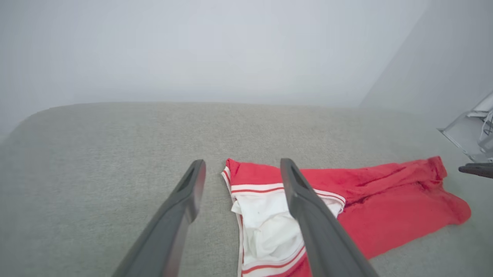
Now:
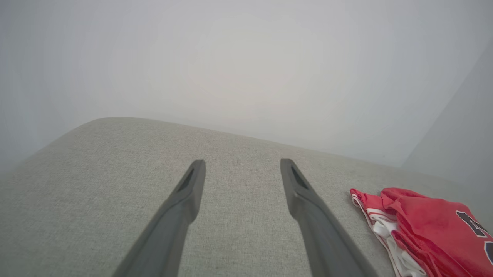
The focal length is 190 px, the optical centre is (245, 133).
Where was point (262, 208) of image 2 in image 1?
[229, 193]
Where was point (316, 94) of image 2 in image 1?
[276, 39]
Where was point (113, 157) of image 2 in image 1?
[59, 173]
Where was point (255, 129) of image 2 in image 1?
[216, 87]
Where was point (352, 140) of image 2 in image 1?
[315, 82]
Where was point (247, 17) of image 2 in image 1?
out of view
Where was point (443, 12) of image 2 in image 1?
out of view
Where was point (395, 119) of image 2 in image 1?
[356, 55]
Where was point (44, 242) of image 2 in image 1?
out of view
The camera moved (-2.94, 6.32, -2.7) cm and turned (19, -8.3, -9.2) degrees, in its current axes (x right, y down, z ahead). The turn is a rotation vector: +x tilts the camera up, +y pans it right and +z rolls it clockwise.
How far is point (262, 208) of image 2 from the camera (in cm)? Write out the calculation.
Same point in image 1: (229, 193)
Lens distortion: small
With the camera's turn undone = (229, 193) rotated by (-19, 8.3, 9.2) degrees = (240, 271)
Disparity in y = 271 - 208 = 63 px
Pixels from centre = 271 - 133 = 138 px
Depth = (focal length * move down - pixels from centre * move ahead) / disparity = (190 * 6.32 - 138 * (-2.7)) / 63 = (1200.8 - (-372.6)) / 63 = 1573.4 / 63 = 25.0 cm
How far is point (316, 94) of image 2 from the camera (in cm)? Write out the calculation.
Same point in image 1: (276, 39)
Lens distortion: small
With the camera's turn undone = (276, 39) rotated by (-19, 8.3, 9.2) degrees = (310, 114)
Disparity in y = 114 - 94 = 20 px
Pixels from centre = 114 - 133 = -19 px
Depth = (focal length * move down - pixels from centre * move ahead) / disparity = (190 * 6.32 - (-19) * (-2.7)) / 20 = (1200.8 - 51.3) / 20 = 1149.5 / 20 = 57.5 cm
